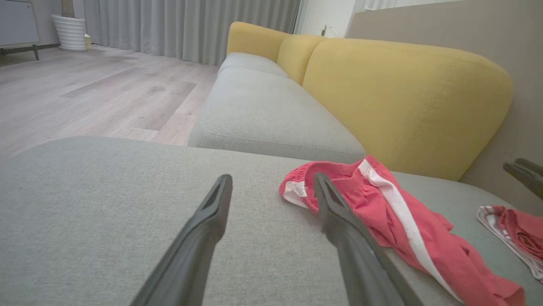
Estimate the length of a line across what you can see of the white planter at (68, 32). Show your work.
True size ~ 28.4 cm
Endpoints: (57, 33), (84, 32)
Apparent size = sqrt((84 - 57)**2 + (33 - 32)**2) = 27 px
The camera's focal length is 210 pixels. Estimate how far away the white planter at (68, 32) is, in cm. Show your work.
Distance from the camera = focal length * true size / apparent size = 210 * 28.4 / 27 = 220.9 cm
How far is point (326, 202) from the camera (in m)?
0.084
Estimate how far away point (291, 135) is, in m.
0.605
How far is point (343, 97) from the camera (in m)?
0.938
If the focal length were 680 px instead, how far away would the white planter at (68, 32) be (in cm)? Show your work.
Distance from the camera = focal length * true size / apparent size = 680 * 28.4 / 27 = 715.3 cm
